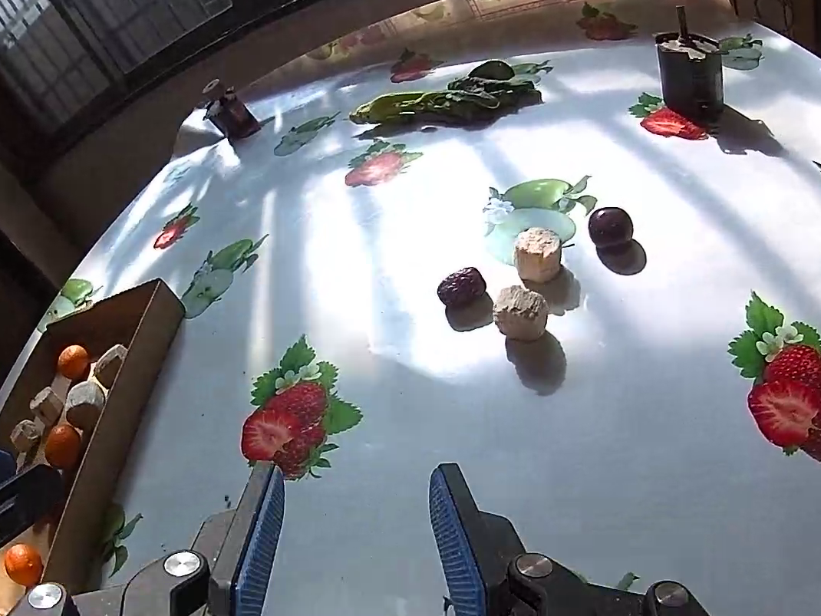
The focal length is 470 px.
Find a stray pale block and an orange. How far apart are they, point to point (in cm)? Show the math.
Stray pale block: at (519, 311), depth ≈ 20.7 cm
Orange: at (24, 568), depth ≈ 24.6 cm
Gap across the image ≈ 35.1 cm
Depth gap = 24.6 - 20.7 = 3.9 cm
Distance = sqrt(gap across the image^2 + depth gap^2) = sqrt(35.1^2 + 3.9^2) = 35.3 cm
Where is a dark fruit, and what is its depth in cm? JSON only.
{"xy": [459, 288], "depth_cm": 24.9}
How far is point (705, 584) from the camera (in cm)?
12.1
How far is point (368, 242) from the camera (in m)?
0.332
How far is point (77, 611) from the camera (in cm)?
6.6
